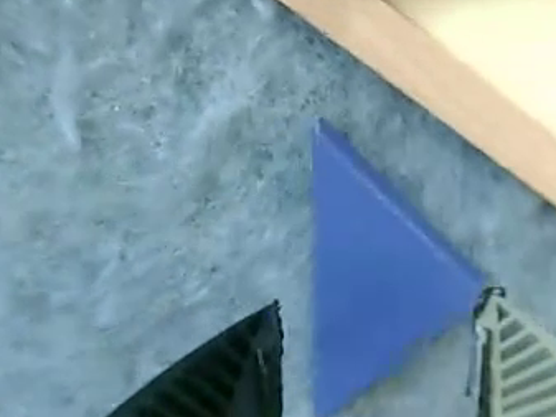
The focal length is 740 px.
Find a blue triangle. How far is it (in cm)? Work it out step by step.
Location: (395, 285)
Edges: (314, 270), (474, 270)
Apparent size = 474 − 314 = 160 px
Physical size ≈ 3.1 cm
Distance = focal length × physical size / apparent size = 740 × 3.1 / 160 = 14.3 cm
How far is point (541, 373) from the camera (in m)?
0.102
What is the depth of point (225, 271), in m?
0.152
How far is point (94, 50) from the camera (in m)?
0.134
